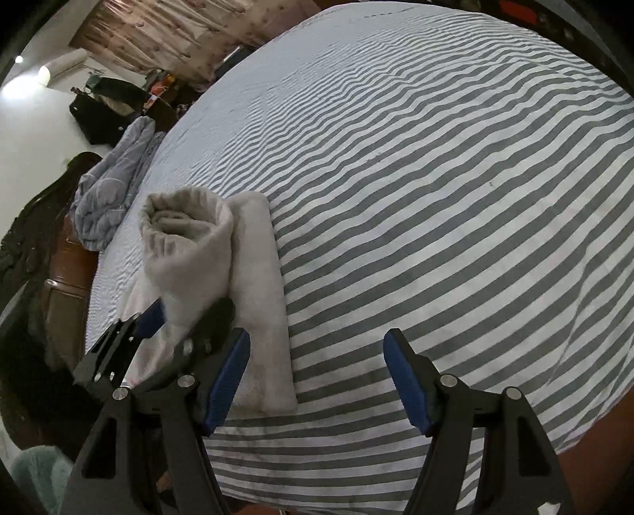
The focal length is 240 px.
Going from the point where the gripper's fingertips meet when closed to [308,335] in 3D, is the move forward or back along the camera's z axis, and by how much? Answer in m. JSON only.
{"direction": "forward", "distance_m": 0.035}

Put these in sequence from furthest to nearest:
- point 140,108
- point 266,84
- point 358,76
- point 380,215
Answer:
point 140,108 → point 266,84 → point 358,76 → point 380,215

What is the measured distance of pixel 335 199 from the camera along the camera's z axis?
0.192 meters

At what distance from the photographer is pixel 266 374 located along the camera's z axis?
0.511 ft

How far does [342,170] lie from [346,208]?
0.042 metres

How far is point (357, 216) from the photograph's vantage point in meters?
0.175

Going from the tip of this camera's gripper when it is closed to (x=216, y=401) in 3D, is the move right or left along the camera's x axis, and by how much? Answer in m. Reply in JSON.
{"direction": "left", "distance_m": 0.034}

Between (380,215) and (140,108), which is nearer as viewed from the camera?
(380,215)

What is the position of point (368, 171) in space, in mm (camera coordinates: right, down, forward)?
(42, -77, 182)

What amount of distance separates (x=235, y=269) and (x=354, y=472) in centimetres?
17.1

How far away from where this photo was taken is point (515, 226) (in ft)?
0.356

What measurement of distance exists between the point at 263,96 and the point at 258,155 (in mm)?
224

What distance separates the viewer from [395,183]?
0.541 feet

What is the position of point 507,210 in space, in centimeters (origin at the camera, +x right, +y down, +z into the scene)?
(11.8, -3.6, 11.4)

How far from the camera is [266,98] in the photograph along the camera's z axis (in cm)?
37.2

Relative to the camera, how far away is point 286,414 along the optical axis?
15.0cm

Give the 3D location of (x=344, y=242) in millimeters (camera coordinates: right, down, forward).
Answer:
(20, -19, 173)

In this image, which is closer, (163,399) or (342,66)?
(163,399)

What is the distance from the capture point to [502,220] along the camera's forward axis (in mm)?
114

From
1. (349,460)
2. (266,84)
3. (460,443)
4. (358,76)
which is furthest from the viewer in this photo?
(266,84)

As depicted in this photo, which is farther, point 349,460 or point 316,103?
point 316,103

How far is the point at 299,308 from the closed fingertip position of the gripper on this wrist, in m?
0.048

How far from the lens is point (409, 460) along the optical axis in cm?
9.9

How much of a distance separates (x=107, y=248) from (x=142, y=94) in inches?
64.60

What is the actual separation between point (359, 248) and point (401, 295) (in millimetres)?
45

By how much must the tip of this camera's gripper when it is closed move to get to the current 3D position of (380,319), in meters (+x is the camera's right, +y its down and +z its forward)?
(0.038, -0.006, 0.012)

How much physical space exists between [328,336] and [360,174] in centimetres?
12.7
